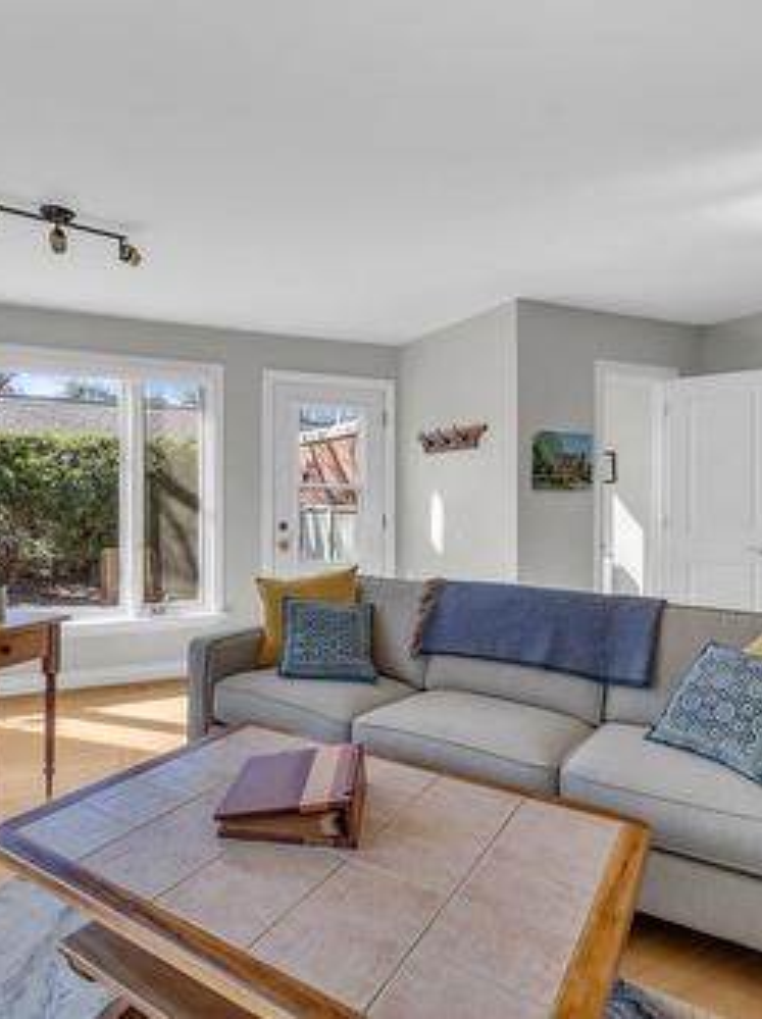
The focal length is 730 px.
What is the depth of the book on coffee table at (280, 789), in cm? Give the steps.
Opposite edges: (216, 807), (363, 806)
Physical size ~ 30.6 cm
Size in the image = sqrt((363 - 216)**2 + (807 - 806)**2) = 147 px
Distance from the camera = focal length * physical size / size in the image = 730 * 30.6 / 147 = 152.0 cm
